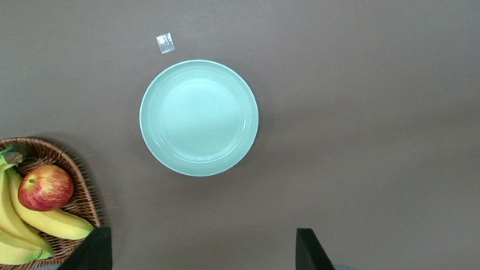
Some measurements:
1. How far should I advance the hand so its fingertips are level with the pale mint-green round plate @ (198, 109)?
0.381 m along the approach axis.
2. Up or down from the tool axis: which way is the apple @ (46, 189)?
It's down.
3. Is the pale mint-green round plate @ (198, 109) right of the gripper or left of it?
left
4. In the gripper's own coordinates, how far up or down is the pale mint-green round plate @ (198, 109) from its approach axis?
You'd move 0.041 m up.
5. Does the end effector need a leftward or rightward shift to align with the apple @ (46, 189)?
It's left for the apple @ (46, 189).
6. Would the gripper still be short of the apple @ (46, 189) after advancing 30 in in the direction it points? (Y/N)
N
